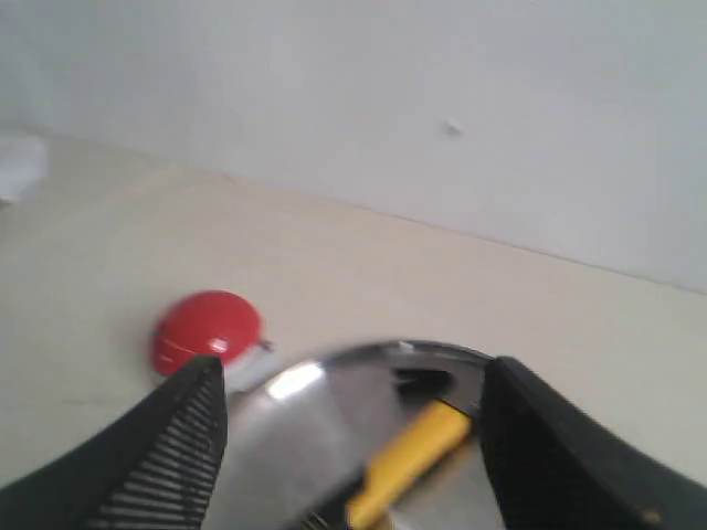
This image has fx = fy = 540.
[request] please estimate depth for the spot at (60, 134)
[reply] 42.2 in
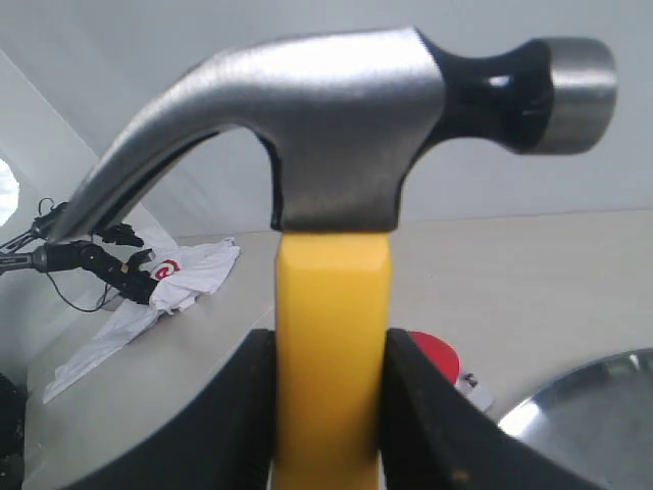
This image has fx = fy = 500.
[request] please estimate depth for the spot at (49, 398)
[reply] 45.7 in
